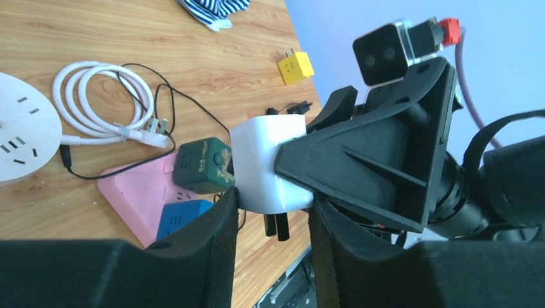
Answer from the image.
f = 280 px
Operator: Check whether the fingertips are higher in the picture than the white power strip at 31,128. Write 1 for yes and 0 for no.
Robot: 0.
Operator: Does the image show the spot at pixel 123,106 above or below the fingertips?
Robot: Above.
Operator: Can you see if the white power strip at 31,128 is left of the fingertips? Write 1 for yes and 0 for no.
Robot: 1
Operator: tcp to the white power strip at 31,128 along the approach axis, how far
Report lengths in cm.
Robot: Roughly 9.6 centimeters.
